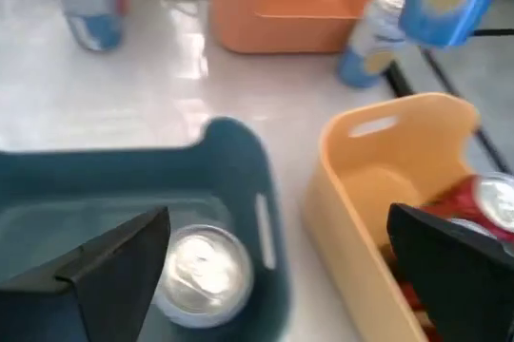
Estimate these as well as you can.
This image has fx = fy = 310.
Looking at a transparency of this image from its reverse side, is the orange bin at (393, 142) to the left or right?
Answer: left
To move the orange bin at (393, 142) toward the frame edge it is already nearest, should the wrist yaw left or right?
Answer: left
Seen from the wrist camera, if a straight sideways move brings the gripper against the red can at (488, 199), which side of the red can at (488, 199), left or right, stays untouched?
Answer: right
